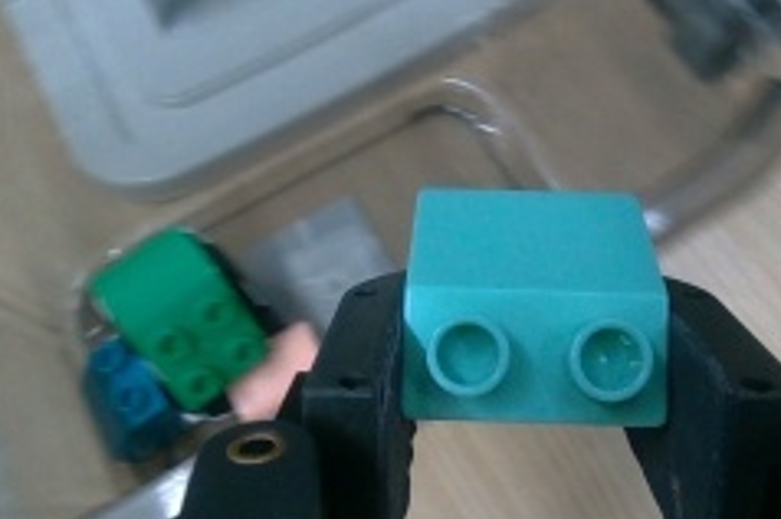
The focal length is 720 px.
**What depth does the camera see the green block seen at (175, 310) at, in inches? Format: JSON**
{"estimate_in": 9}

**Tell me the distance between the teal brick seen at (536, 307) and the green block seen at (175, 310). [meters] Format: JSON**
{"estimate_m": 0.17}

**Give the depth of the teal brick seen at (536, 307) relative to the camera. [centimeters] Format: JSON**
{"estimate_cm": 9}

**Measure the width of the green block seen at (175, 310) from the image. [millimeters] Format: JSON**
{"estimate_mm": 35}

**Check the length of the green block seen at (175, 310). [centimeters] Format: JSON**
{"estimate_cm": 5}

